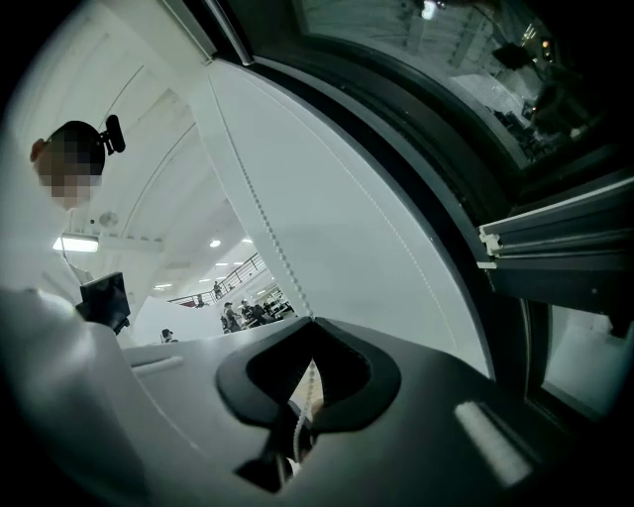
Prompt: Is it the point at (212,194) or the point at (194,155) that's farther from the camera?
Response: The point at (212,194).

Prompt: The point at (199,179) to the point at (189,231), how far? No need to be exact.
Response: ~0.7 m.

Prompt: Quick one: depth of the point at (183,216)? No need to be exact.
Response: ~1.6 m.

